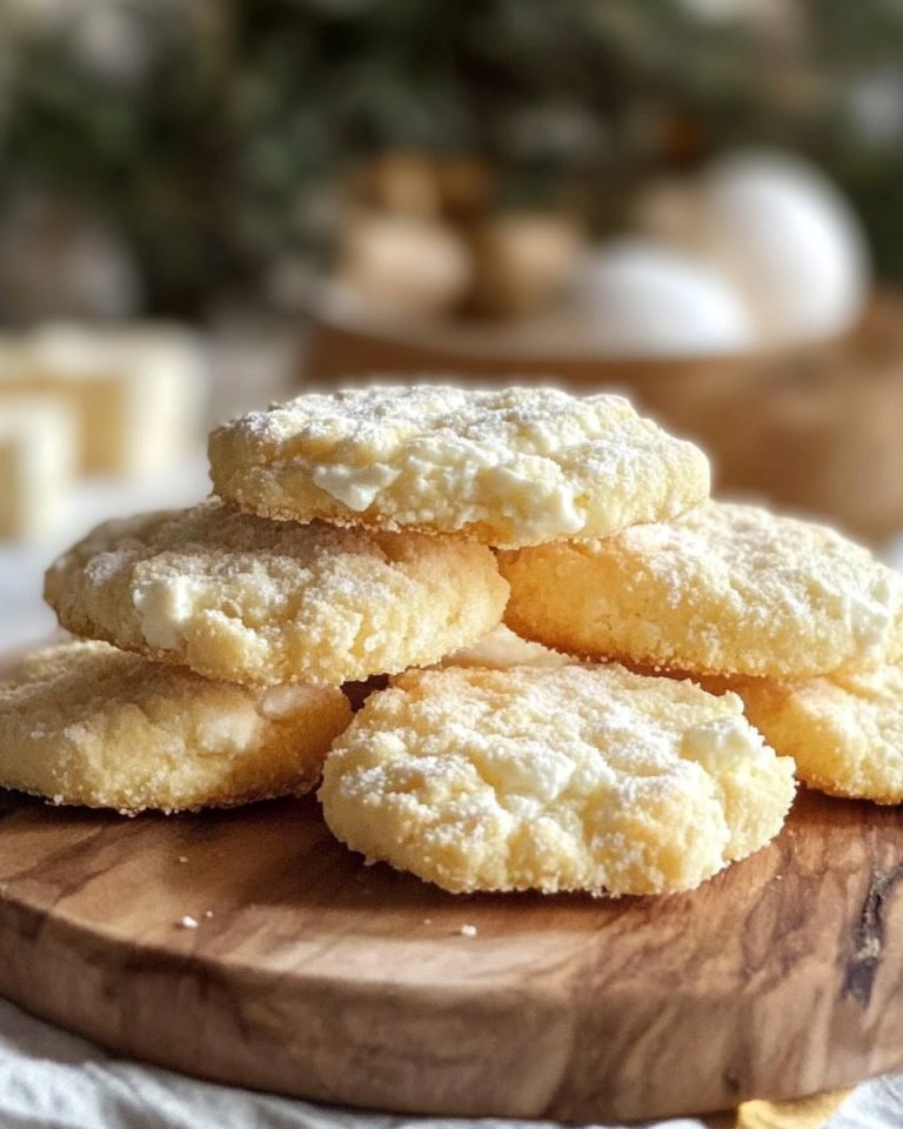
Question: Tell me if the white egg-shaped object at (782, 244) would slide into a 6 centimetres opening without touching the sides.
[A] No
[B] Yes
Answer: B

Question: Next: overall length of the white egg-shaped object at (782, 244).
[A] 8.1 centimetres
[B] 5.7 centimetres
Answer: B

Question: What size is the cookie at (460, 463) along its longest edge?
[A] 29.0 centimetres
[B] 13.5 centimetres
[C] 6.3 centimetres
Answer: C

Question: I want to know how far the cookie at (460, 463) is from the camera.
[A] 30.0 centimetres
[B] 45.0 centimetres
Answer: A

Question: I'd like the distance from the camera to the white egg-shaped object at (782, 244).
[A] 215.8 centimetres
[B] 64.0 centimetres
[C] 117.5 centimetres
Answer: B

